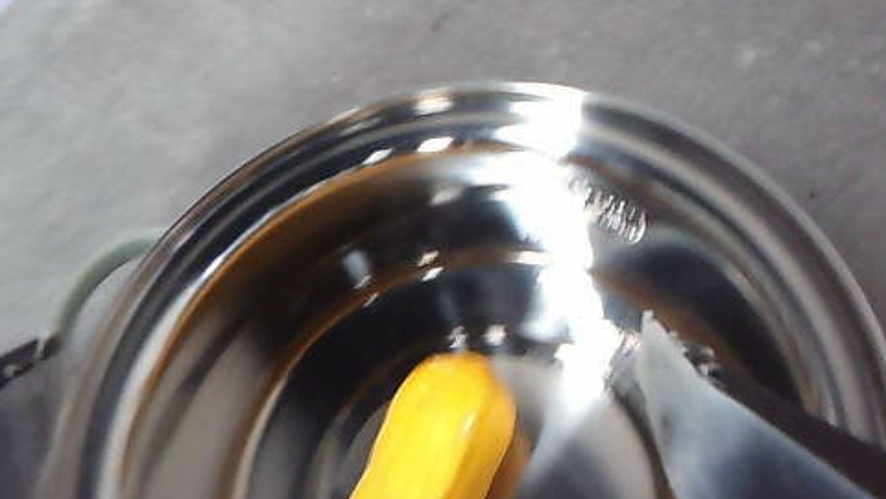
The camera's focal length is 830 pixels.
the yellow corn at (418,485) L-R distance from jaws:
Right by 1.8 centimeters
the yellow corn at (418,485) ahead of fingertips along the gripper's pointing direction:
10.4 centimeters
wrist-cam vertical offset from the gripper's centerline to the yellow corn at (418,485):
Down by 11.5 centimeters
